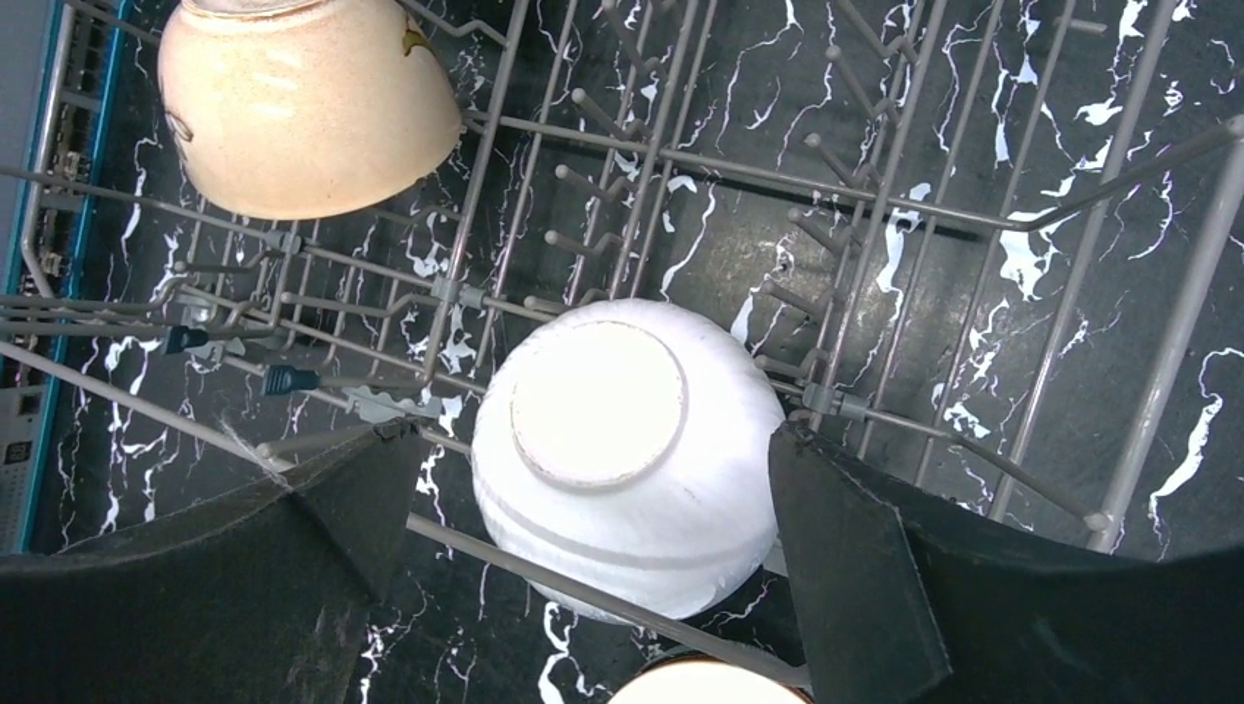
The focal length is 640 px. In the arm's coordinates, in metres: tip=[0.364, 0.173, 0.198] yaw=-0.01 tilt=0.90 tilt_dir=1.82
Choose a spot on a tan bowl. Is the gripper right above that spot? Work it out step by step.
Tan bowl: at (313, 116)
Going straight down, the gripper lands at: (634, 417)
Error right in the picture ≈ -0.121 m
Error up in the picture ≈ 0.105 m
Picture right, in the arm's axes = (cos(yaw), sin(yaw)) = (cos(-0.01), sin(-0.01)) = (1.000, -0.010)
Picture up, in the arm's axes = (-sin(yaw), cos(yaw)) = (0.010, 1.000)
Move = error right × picture right + error up × picture up = -0.121 × (1.000, -0.010) + 0.105 × (0.010, 1.000) = (-0.120, 0.106) m
Goal = tip + move = (0.364, 0.173) + (-0.120, 0.106) = (0.244, 0.279) m
Length of the move = √((-0.120)² + 0.106²) = 0.160 m
Lined up (within 0.02 m)? 0.160 ≥ 0.02, so no
